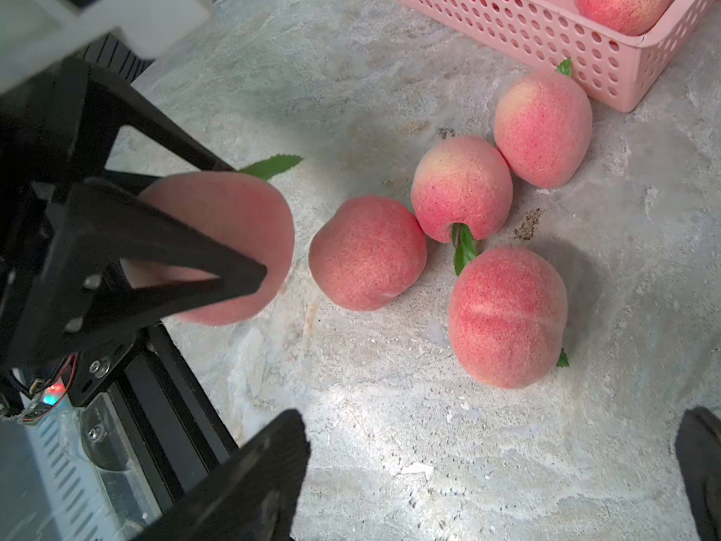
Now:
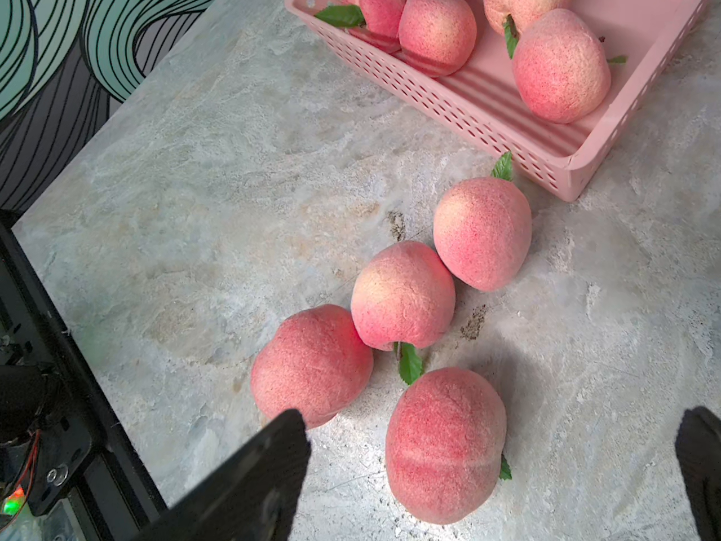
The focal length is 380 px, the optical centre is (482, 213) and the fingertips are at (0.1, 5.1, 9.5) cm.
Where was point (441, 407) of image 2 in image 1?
[512, 266]
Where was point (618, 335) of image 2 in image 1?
[678, 232]
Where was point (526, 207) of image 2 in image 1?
[587, 106]
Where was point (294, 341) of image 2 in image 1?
[357, 214]
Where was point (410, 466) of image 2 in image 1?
[480, 318]
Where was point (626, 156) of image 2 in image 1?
[682, 73]
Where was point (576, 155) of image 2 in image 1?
[647, 35]
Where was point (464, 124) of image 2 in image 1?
[522, 38]
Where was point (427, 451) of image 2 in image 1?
[497, 303]
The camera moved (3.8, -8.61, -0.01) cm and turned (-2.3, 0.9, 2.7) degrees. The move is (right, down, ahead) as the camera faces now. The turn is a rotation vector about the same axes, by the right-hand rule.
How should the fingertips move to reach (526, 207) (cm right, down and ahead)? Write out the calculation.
In image 1: (587, 106)
Lens distortion: small
Corrected for the turn = (587, 106) rotated by (2.3, -0.9, -2.7) degrees = (576, 85)
Parallax in y = 85 − 207 = -122 px
Pixels from centre = 85 − 213 = -128 px
Depth = (focal length × move down − pixels from centre × move ahead) ÷ parallax = (380 × (-8.61) − (-128) × (-0.01)) ÷ (-122) = (-3271.8 − 1.28) ÷ (-122) = -3273.08 ÷ (-122) = 26.8 cm
Right of the camera = (x − centre x) × depth ÷ focal length = (526 − 482) × 26.8 ÷ 380 = 3.1 cm
Down from the camera = (y − centre y) × depth ÷ focal length = (207 − 213) × 26.8 ÷ 380 = -0.4 cm
From the fingertips = (right, down, depth) − fingertips = (3.1, -0.4, 26.8) − (0.1, 5.1, 9.5) = (3.0, -5.5, 17.3) cm
Between the fingers? no
